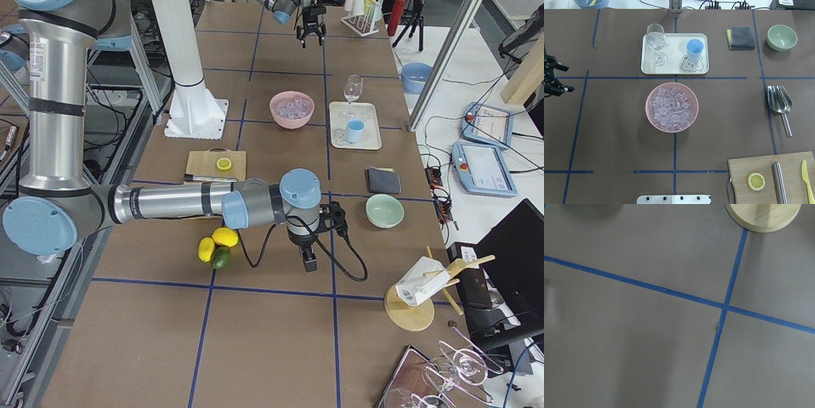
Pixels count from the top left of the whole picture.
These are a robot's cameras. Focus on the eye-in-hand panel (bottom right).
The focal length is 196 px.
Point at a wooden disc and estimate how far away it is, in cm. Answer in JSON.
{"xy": [764, 215], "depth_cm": 37.6}
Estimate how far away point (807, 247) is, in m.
0.380
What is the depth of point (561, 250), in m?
0.384
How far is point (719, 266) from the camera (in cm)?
37.8
